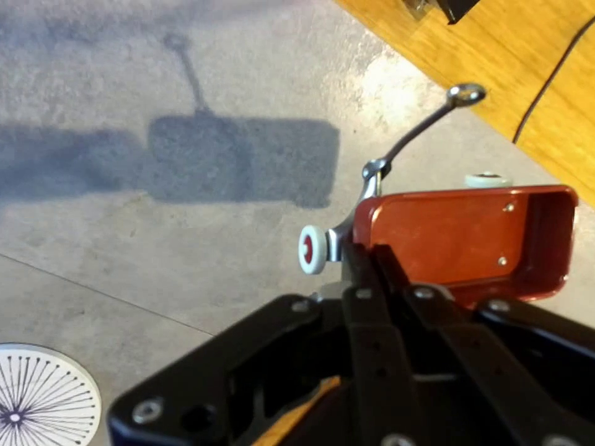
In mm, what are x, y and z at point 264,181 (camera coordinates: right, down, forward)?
(-21, -27, 287)

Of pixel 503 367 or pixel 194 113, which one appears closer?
pixel 503 367

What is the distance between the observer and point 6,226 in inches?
10.13

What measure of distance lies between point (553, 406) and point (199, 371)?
0.066 meters

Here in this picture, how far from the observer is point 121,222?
27.3cm

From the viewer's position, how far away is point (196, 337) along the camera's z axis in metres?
0.314

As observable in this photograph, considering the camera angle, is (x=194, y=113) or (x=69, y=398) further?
(x=69, y=398)

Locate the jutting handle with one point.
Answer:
[418, 132]

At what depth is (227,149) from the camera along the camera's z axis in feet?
0.901

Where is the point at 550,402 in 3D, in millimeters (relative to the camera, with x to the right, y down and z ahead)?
(43, 31, 79)

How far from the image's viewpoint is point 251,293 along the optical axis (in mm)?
313

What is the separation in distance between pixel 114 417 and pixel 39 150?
0.701 ft

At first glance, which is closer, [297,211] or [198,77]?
[198,77]

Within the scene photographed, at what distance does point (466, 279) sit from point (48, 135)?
228 millimetres

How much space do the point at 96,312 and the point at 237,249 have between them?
0.099 m

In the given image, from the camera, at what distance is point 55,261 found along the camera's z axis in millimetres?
271

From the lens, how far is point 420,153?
310mm

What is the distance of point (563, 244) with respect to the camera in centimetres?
19.7
